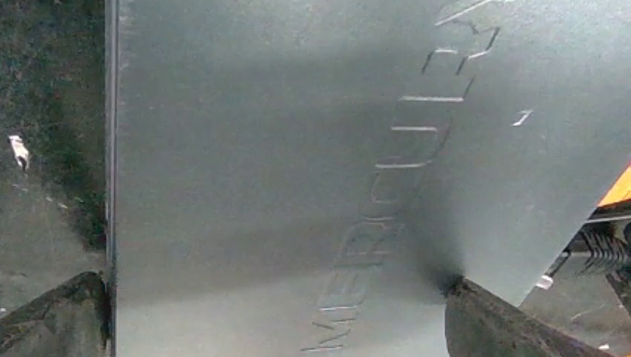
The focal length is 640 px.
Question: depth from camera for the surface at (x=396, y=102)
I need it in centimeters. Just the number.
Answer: 10.4

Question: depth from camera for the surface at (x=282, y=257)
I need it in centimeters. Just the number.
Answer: 12.6

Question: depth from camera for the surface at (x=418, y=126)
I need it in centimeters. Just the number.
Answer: 10.8

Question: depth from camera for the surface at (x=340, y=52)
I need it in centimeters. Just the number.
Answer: 9.4

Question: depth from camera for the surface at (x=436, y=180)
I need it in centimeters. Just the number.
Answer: 12.0

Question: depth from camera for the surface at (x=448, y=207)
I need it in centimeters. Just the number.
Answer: 12.6

